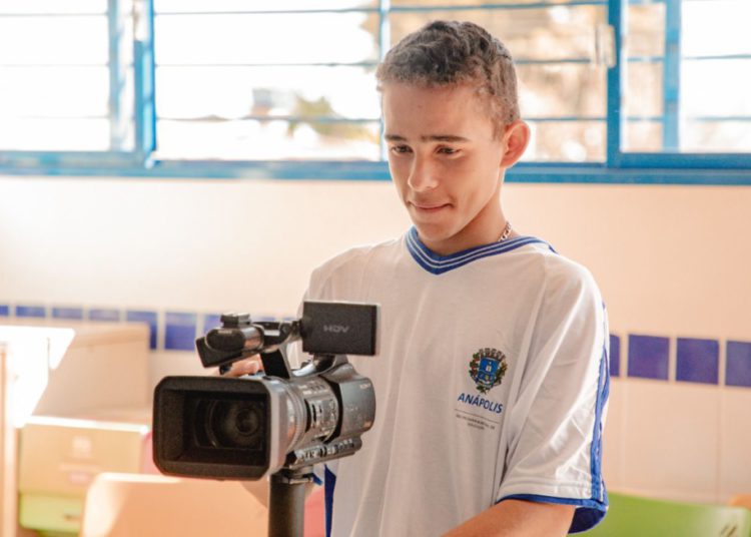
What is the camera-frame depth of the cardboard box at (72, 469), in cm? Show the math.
Edges: (18, 468), (155, 468)
True size across the view: about 25.2 cm
Apparent size = 155 - 18 = 137 px
Focal length: about 2040 px
Depth = focal length * true size / apparent size = 2040 * 25.2 / 137 = 375.2 cm
